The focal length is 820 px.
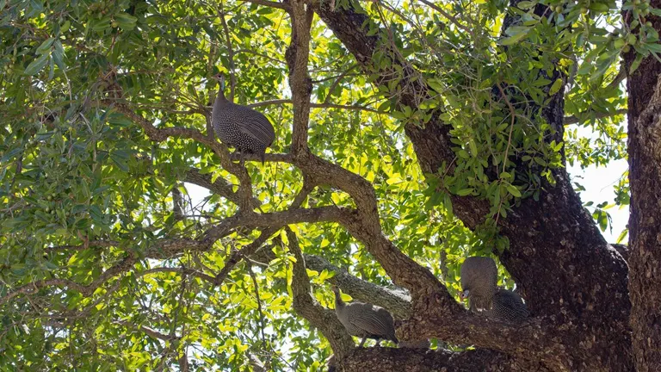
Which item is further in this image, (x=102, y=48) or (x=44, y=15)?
(x=102, y=48)

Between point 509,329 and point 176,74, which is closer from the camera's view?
point 509,329

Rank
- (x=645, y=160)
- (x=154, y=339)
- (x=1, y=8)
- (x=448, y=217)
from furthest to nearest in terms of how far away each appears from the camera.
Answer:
(x=154, y=339)
(x=448, y=217)
(x=645, y=160)
(x=1, y=8)

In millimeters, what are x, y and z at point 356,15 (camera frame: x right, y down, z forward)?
(159, -1029, 4984)

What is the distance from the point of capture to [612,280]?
175 inches

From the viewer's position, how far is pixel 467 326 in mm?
4449

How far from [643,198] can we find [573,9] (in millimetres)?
1694

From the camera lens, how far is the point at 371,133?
20.4 feet

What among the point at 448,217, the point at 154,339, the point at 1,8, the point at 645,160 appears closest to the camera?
the point at 1,8

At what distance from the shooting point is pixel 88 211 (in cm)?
314

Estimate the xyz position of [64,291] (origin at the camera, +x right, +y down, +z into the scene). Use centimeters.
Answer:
(-163, 65, 506)

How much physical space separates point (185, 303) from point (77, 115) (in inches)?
110

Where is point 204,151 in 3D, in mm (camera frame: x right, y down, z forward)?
(-869, -234, 5676)

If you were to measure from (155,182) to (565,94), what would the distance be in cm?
252

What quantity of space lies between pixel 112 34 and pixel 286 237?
195cm

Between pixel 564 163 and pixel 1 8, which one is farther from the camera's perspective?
pixel 564 163

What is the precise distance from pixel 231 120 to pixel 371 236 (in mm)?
1117

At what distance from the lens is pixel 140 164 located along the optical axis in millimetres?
4578

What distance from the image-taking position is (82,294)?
4.81 m

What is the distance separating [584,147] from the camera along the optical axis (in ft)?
23.9

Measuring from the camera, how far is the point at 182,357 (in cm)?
541

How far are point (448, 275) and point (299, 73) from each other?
2.86m

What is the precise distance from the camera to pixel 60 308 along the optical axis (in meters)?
5.03
